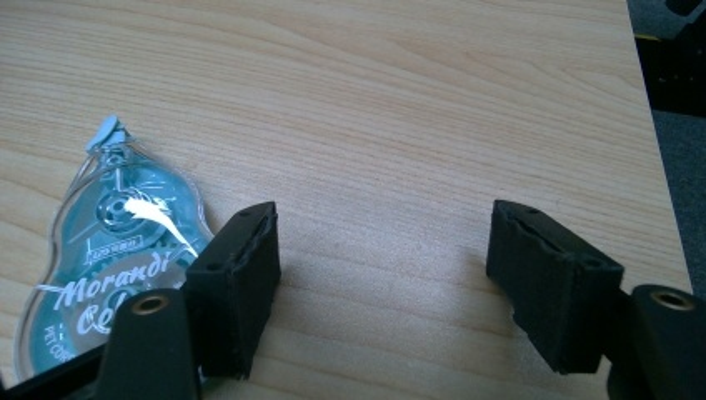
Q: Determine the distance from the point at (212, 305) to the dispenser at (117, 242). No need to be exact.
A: 2 in.
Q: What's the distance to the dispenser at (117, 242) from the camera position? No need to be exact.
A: 4 in.
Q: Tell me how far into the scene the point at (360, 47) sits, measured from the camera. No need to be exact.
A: 6 in.
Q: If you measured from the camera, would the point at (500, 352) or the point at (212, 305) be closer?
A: The point at (212, 305).
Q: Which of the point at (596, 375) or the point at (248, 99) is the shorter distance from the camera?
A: The point at (596, 375).
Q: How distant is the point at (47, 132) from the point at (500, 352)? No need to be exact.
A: 7 in.
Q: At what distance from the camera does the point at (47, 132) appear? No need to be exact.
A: 5 in.
